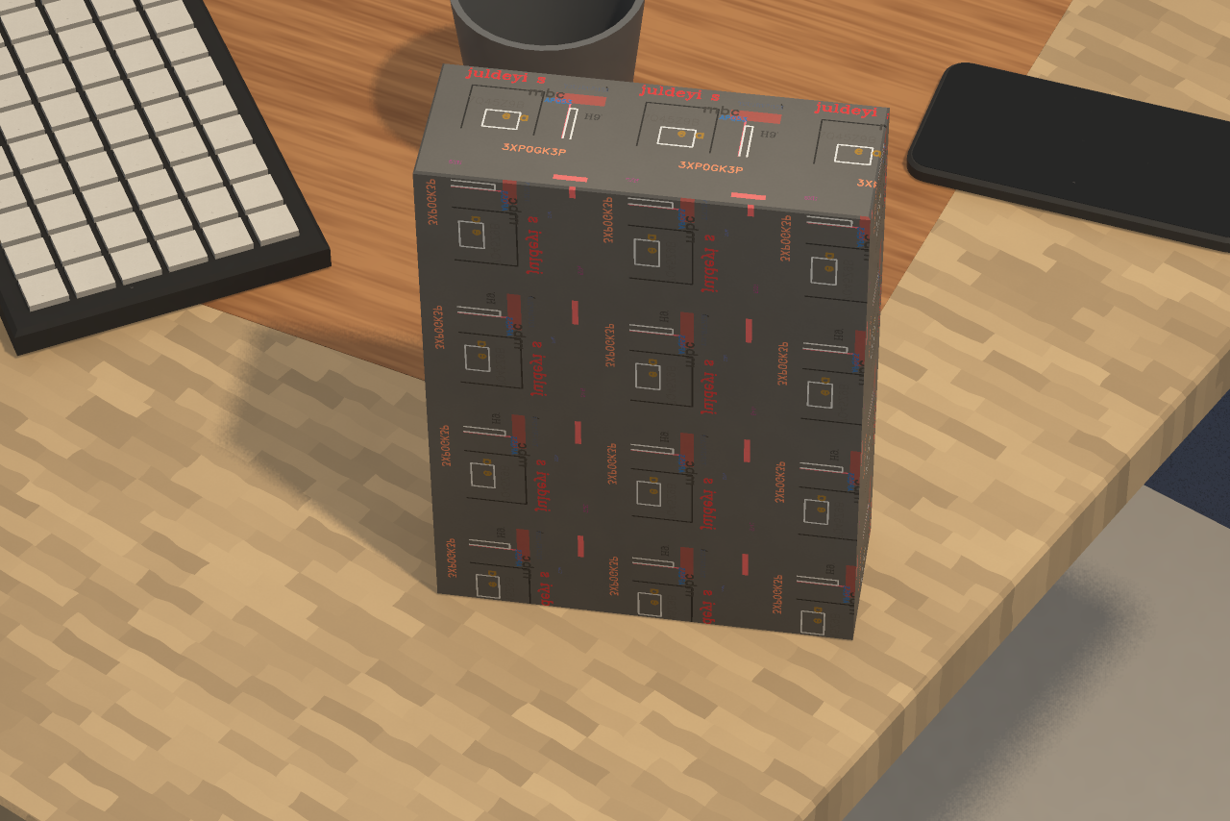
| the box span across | 0.5 feet |
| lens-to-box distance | 5.2 feet |
